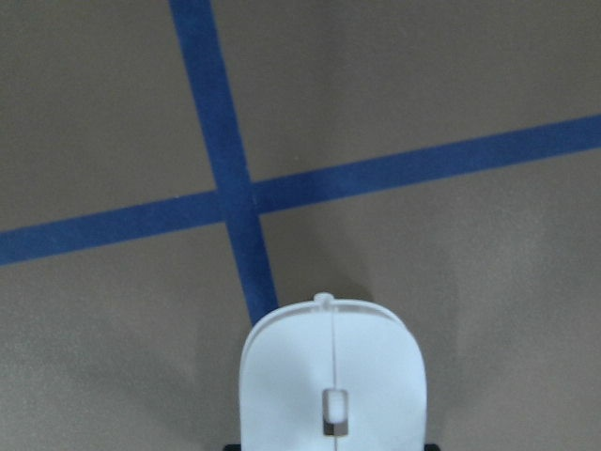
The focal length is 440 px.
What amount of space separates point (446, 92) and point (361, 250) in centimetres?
5.2

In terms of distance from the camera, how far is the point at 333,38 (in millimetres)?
115

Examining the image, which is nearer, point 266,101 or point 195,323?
point 266,101

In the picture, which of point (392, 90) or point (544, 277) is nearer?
point (392, 90)

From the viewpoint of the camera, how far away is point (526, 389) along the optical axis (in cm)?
16.2

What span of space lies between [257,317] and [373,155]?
6.3 centimetres

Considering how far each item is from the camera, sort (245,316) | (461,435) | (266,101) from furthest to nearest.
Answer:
(461,435)
(245,316)
(266,101)

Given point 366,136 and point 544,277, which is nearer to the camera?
point 366,136

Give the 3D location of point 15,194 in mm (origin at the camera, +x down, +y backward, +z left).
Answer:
(-9, -124, 81)

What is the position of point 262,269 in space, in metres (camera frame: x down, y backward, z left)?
(0.013, -0.137, 0.012)

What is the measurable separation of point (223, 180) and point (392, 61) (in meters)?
0.057

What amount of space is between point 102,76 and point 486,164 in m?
0.112

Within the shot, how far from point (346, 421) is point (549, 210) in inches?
3.61

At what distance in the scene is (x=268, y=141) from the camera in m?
0.124

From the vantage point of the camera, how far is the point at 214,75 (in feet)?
0.383

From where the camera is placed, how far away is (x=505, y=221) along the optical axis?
139mm

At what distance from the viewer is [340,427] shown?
128 millimetres

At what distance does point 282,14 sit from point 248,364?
0.318ft

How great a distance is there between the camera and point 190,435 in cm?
15.8

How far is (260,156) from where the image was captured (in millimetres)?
125

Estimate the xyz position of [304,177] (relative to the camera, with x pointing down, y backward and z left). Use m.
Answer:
(-0.015, -0.128, -0.001)

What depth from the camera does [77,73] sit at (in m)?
0.115

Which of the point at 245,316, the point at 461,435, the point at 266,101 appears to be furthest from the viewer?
the point at 461,435
